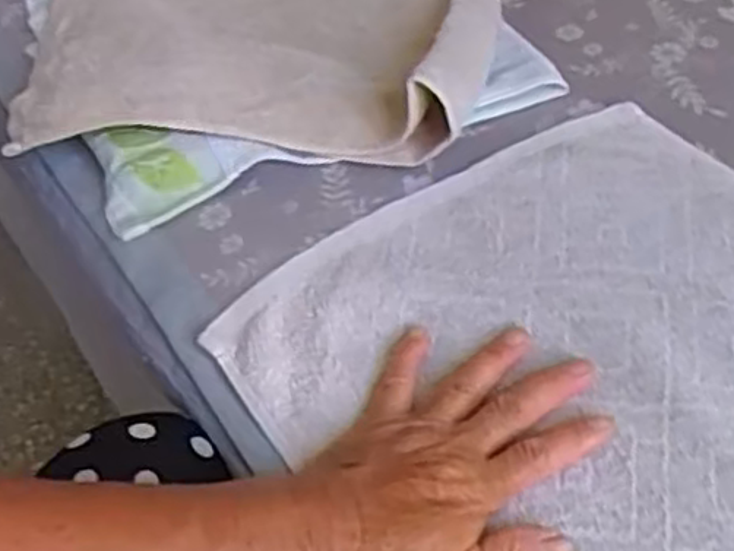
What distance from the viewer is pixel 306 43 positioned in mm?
673

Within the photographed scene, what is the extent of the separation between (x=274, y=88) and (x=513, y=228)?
20.0cm

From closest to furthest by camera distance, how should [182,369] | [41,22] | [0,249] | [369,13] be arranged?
[182,369] < [369,13] < [41,22] < [0,249]

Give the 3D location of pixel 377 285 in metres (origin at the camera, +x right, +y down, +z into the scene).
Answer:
(0.007, 0.006, 0.527)

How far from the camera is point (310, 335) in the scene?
0.516 meters

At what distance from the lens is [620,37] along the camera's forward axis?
2.201 ft

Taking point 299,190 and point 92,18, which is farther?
point 92,18

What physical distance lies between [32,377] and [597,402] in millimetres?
853

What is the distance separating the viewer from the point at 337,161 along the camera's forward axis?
0.597 m

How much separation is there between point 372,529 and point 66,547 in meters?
0.121

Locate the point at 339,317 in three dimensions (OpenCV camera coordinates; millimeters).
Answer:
(-15, 23, 520)

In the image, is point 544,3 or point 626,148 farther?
point 544,3

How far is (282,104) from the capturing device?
610 millimetres

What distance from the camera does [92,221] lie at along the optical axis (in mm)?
637

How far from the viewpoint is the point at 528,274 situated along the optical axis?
519 millimetres

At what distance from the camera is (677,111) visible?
0.609 metres

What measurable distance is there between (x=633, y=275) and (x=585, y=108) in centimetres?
16.5

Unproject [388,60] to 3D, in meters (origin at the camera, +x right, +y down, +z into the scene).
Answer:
(0.015, -0.154, 0.653)

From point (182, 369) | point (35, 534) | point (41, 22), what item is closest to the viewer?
point (35, 534)

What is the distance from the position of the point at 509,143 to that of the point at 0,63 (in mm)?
441

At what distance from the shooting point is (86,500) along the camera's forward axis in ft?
1.282

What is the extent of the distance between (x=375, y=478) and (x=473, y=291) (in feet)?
0.441
